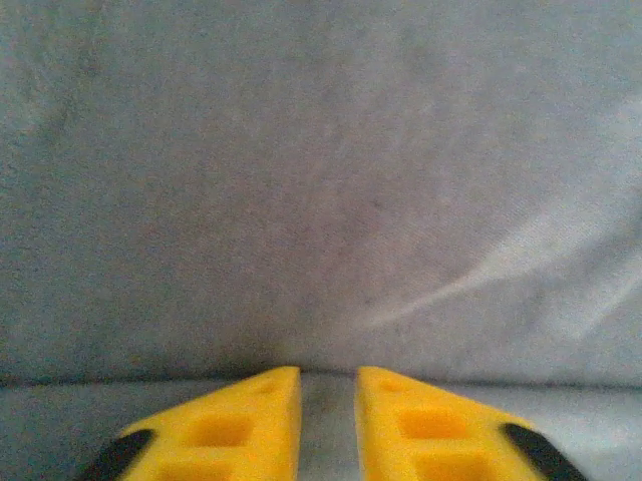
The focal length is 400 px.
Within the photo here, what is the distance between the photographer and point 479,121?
107mm

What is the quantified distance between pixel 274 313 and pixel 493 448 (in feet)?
0.17

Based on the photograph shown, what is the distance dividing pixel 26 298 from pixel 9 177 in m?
0.02

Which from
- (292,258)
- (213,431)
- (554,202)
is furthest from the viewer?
(554,202)

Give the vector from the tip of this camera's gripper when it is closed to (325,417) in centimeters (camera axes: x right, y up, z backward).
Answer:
(-0.1, -0.9, -0.4)

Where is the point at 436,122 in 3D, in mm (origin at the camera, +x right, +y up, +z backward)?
(30, 31, -102)

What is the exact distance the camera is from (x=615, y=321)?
0.14 m

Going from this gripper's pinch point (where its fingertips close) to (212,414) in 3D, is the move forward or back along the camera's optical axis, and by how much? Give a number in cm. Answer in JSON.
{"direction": "back", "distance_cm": 2.2}

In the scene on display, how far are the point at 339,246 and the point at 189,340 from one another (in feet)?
0.13

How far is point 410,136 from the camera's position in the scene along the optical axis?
0.329ft

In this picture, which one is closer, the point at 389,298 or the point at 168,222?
the point at 168,222

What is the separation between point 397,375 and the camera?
0.08m

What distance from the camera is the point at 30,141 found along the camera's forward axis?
0.234ft

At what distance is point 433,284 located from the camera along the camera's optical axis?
0.11m

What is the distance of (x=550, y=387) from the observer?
0.14 meters

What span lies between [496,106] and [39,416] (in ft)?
0.42

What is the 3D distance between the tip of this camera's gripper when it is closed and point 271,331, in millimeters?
19

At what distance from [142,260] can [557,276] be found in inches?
4.87

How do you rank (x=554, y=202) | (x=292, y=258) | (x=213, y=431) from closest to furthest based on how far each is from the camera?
(x=213, y=431)
(x=292, y=258)
(x=554, y=202)

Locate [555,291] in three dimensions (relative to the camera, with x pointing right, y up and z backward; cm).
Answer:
(7.7, -1.7, -12.9)

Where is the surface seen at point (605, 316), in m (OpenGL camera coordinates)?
(0.103, -0.028, -0.141)

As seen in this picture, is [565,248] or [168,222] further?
[565,248]

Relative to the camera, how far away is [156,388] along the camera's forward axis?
0.268 ft

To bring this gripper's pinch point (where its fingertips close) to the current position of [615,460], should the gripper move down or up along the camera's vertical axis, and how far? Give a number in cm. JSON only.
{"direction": "down", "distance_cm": 5.3}

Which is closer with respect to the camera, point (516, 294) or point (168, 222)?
point (168, 222)

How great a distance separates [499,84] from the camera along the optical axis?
10.8cm
